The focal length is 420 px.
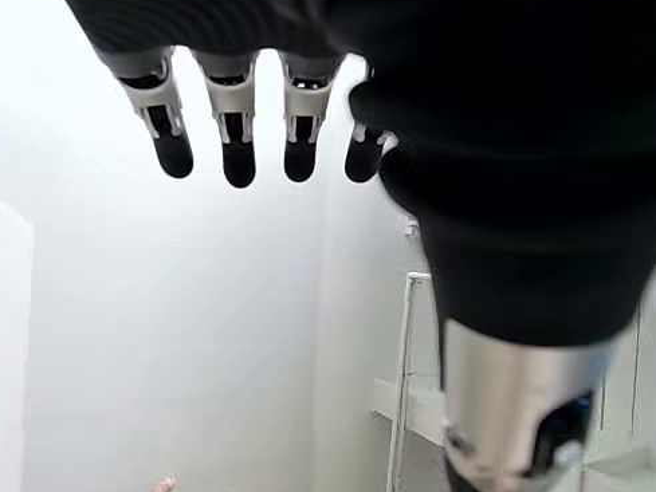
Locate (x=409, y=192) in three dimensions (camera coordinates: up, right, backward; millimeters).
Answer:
(8, 12, -66)

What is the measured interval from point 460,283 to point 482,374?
1.7cm

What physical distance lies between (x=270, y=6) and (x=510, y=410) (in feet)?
0.260

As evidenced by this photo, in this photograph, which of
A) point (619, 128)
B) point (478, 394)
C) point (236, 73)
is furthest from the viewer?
point (236, 73)

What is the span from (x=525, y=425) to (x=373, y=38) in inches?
2.51

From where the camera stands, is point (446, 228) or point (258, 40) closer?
point (446, 228)

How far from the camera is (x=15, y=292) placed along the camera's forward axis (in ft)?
2.433

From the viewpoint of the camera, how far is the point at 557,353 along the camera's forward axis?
6.5cm

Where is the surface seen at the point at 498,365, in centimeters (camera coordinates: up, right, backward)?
(-1.9, 2.7, -6.9)

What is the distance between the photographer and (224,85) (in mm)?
129

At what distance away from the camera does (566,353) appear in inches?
2.54

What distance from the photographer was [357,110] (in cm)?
6.8

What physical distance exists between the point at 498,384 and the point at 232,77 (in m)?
0.108

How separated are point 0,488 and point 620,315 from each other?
98.9 centimetres

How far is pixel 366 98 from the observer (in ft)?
0.206

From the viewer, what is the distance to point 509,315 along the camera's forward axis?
6.4cm

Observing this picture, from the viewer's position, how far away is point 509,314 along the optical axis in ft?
0.208

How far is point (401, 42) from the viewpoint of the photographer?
0.055m

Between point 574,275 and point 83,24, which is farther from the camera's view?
point 83,24

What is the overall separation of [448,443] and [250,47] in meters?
0.089

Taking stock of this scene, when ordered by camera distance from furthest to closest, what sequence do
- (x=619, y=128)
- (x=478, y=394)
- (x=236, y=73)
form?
(x=236, y=73) → (x=478, y=394) → (x=619, y=128)

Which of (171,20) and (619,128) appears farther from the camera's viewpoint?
(171,20)

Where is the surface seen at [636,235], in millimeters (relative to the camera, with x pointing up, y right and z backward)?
(1, 38, -55)
